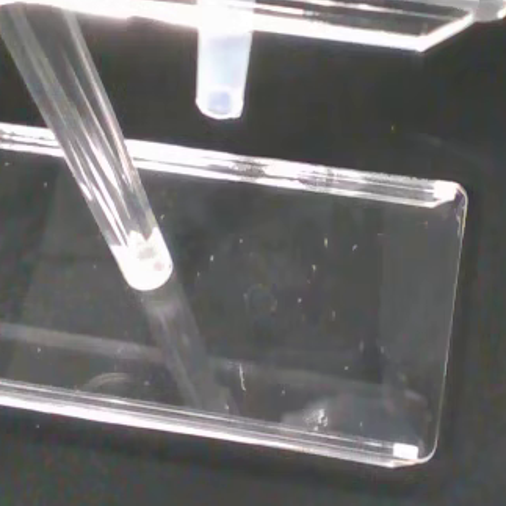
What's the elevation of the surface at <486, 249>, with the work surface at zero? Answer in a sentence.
It's 0.0 inches up.
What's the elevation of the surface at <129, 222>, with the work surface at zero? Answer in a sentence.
It's 1.6 inches up.
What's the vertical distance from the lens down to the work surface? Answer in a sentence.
The camera is at 10.9 inches.
